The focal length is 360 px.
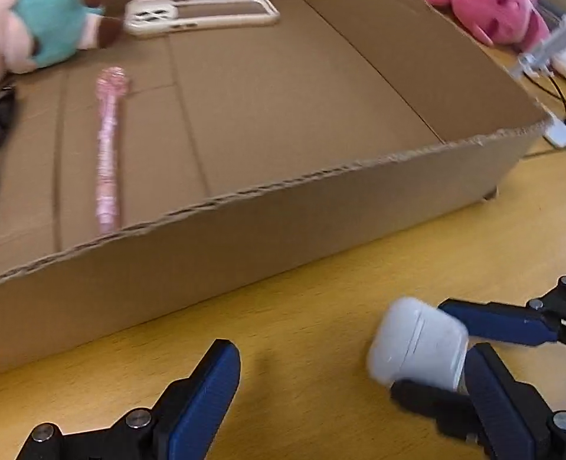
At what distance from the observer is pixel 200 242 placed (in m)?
0.10

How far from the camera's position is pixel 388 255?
0.600ft

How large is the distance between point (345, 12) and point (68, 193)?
11.20 inches

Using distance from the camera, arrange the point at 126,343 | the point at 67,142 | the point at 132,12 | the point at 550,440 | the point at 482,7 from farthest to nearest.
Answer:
the point at 482,7 > the point at 132,12 > the point at 67,142 > the point at 126,343 > the point at 550,440

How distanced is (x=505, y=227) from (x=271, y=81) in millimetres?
195

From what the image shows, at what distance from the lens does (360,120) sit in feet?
0.78

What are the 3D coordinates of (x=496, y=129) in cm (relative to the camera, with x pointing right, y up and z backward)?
(12.8, 6.5, -18.9)

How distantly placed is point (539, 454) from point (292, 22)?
1.232ft

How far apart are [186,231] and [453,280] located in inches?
5.78

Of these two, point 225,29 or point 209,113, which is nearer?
point 209,113

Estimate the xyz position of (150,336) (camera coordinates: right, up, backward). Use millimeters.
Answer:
(-59, -45, -147)

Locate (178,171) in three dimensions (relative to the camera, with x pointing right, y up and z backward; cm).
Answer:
(-5.8, 3.2, -19.4)

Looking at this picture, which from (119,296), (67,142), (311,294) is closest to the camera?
(119,296)

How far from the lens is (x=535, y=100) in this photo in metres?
0.16

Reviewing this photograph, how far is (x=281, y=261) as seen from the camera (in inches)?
6.05

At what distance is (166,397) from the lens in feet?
0.28

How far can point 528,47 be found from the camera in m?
0.40

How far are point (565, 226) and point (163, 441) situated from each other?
28.9 cm

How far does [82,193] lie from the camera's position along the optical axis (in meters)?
0.18

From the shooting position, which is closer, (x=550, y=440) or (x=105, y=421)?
(x=550, y=440)

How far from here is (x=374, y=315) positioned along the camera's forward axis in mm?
163

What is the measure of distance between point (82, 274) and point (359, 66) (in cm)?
27.5

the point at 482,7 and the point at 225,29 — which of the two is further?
the point at 482,7
